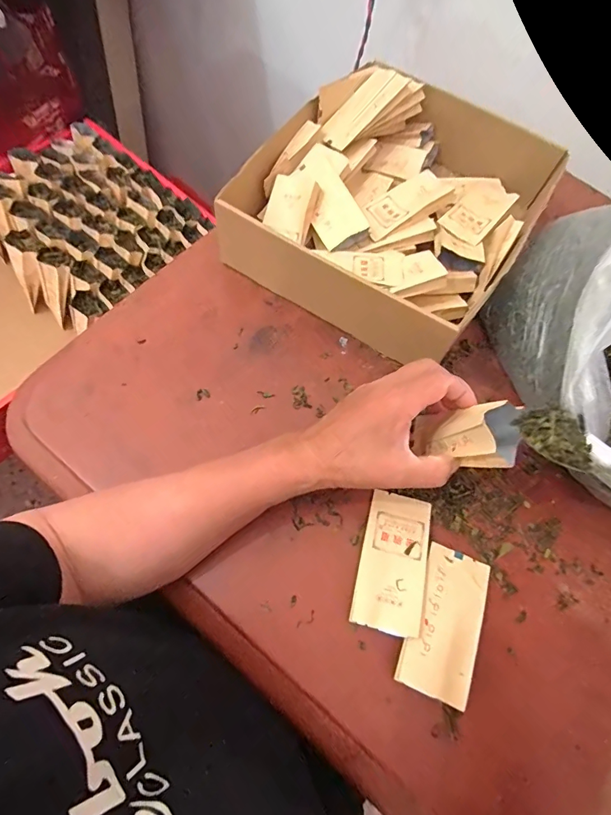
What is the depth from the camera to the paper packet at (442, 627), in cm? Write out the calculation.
Edge pixels: (468, 556), (429, 697)
Physical size across the view: about 11.6 cm
Size in pixels = sqrt((468 - 429)^2 + (697 - 556)^2) = 146 px
Focal length: about 430 px
Depth = focal length * physical size / size in pixels = 430 * 11.6 / 146 = 34.2 cm
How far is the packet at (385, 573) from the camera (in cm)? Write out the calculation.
Edge pixels: (407, 497), (382, 632)
Physical size across the view: about 11.3 cm
Size in pixels = sqrt((407 - 382)^2 + (632 - 497)^2) = 137 px
Depth = focal length * physical size / size in pixels = 430 * 11.3 / 137 = 35.5 cm
